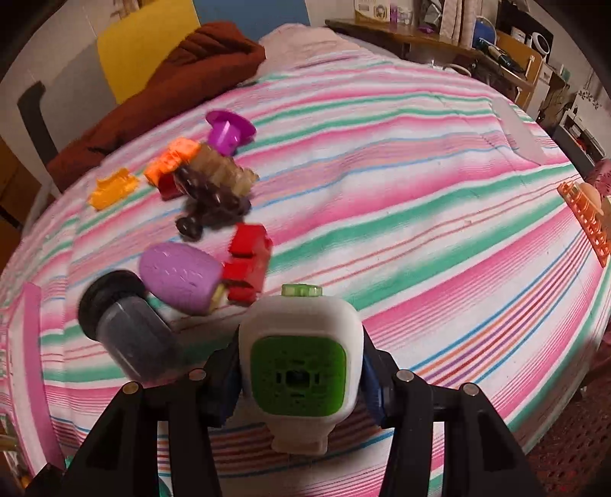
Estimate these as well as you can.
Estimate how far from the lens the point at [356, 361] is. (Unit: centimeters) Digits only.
8.0

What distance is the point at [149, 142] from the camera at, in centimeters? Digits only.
25.3

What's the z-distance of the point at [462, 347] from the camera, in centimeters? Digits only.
11.4

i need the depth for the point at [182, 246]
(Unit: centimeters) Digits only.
14.6

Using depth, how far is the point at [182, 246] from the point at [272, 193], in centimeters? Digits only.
8.2

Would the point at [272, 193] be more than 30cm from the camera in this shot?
no

